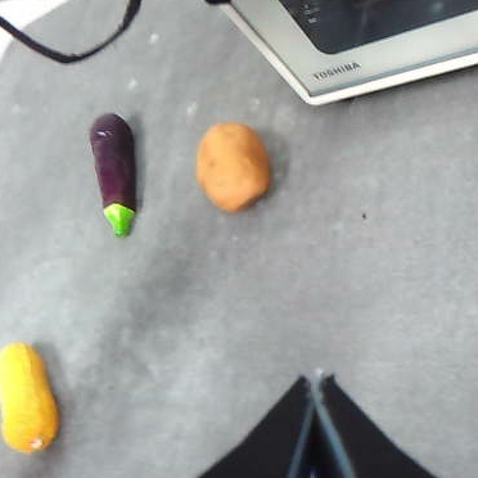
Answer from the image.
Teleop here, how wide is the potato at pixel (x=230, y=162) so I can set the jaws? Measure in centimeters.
Close to 6 cm.
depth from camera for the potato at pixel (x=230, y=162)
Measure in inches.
19 in, roughly.
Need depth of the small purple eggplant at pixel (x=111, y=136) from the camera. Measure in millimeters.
Estimated at 629 mm.
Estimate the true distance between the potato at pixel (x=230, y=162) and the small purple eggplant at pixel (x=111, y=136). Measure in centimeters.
Best guess: 22 cm.
